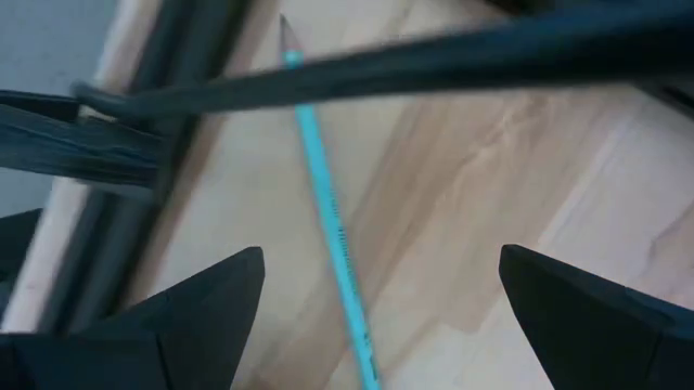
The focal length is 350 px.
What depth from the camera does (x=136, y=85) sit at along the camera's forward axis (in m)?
0.116

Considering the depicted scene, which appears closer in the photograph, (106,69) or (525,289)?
(525,289)

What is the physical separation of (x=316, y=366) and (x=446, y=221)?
85mm

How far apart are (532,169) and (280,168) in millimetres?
96

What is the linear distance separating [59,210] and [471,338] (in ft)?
0.580

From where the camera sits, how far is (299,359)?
0.152 m

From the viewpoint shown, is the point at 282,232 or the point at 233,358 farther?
the point at 282,232

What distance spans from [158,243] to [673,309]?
0.524 ft

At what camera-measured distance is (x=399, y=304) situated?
0.477 ft

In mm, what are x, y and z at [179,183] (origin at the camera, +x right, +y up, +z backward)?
(-67, 5, -139)

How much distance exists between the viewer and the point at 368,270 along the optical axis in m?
0.143

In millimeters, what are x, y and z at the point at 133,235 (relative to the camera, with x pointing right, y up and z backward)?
(-79, -15, -128)

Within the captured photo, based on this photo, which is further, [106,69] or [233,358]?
[106,69]

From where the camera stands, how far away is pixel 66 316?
5.19 inches

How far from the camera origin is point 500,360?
0.484ft

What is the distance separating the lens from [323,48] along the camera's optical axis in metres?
0.126

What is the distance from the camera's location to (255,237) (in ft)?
0.467
